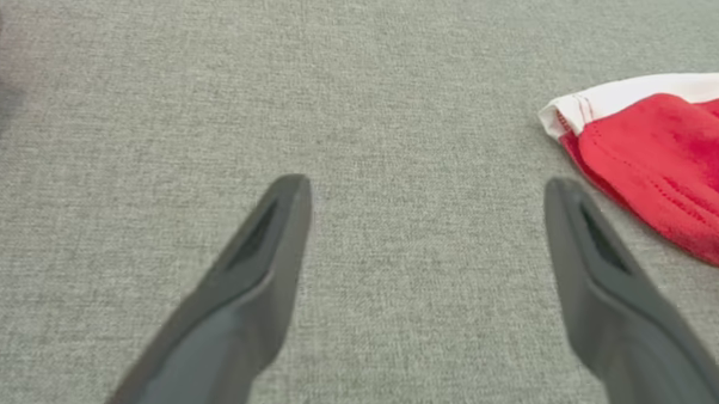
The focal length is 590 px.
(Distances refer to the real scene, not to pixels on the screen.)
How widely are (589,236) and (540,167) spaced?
0.141 m

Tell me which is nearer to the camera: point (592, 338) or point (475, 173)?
point (592, 338)

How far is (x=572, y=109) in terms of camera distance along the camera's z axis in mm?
223

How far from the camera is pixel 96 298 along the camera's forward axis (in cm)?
17.0

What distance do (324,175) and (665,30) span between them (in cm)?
24.1

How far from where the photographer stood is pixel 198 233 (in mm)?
186

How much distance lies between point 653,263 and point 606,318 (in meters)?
0.143

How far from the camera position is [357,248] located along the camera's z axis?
0.189m

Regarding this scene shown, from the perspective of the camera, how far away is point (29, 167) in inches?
7.64

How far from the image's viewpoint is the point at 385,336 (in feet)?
0.565

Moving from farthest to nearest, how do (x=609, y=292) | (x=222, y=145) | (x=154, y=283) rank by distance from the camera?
(x=222, y=145)
(x=154, y=283)
(x=609, y=292)

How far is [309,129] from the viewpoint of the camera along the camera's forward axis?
221 millimetres

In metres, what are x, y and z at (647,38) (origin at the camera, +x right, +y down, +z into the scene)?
(0.162, -0.092, 0.310)

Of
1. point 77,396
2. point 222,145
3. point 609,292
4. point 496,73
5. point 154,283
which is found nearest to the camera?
point 609,292

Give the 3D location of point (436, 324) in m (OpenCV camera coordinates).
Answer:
(0.023, 0.037, 0.176)

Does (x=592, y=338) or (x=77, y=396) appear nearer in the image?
(x=592, y=338)

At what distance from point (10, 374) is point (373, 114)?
5.66 inches

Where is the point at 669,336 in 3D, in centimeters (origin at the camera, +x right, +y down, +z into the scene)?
(3.8, 1.7, 7.0)

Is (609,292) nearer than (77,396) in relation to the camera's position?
Yes

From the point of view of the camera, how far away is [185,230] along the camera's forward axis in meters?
0.186

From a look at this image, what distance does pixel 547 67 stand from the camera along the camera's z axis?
271 mm

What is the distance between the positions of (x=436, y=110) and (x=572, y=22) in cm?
12.7

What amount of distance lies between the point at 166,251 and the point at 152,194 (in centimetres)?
2.3
